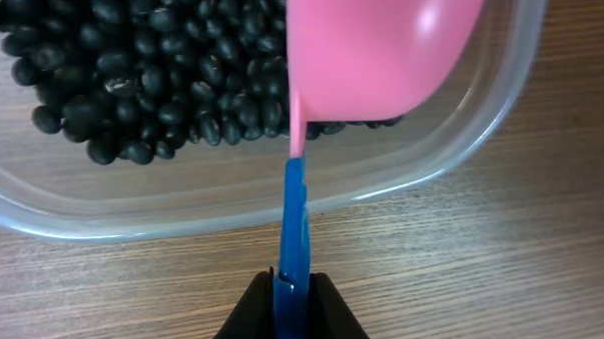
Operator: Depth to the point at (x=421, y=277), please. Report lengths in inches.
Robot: 8.5 in
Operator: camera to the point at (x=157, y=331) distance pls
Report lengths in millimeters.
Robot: 197 mm
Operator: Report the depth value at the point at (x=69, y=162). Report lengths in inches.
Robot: 5.9 in
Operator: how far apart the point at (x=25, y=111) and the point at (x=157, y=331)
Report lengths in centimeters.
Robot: 14.3 cm
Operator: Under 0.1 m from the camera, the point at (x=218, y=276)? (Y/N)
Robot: N
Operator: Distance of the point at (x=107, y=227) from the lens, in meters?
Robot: 0.166 m
